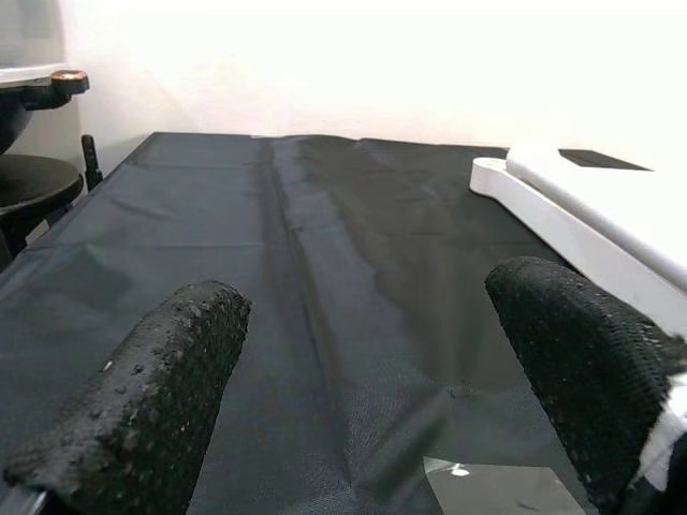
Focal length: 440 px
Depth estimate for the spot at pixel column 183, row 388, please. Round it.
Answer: 7 centimeters.
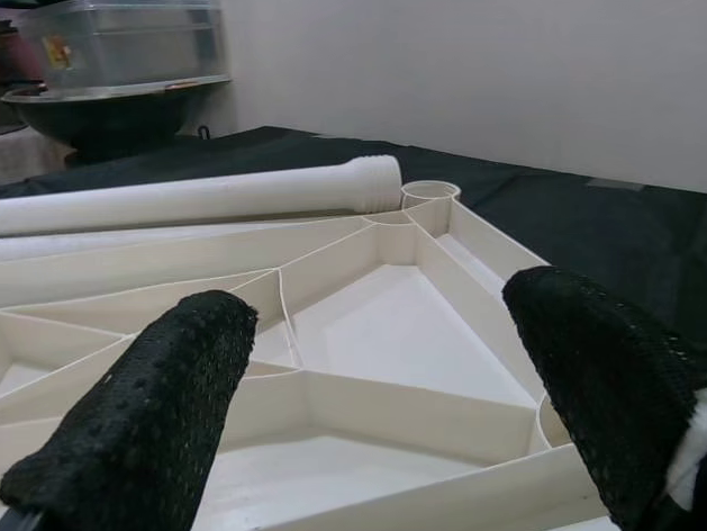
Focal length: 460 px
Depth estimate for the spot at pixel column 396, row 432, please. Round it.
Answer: 19 centimeters.
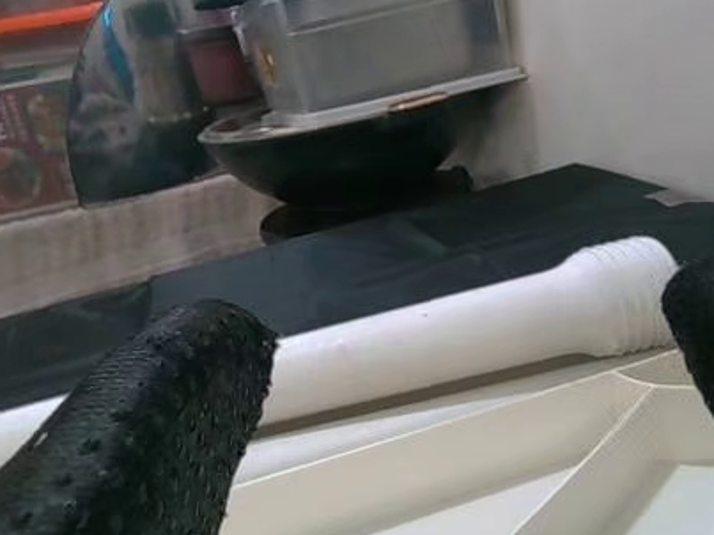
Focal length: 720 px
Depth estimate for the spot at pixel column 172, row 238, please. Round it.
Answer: 107 centimeters.
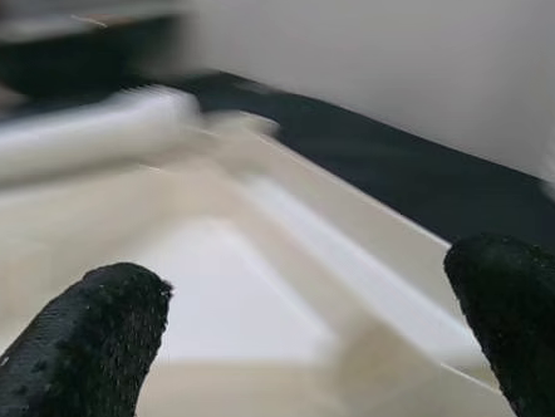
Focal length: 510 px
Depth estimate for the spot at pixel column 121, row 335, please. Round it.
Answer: 8 centimeters.
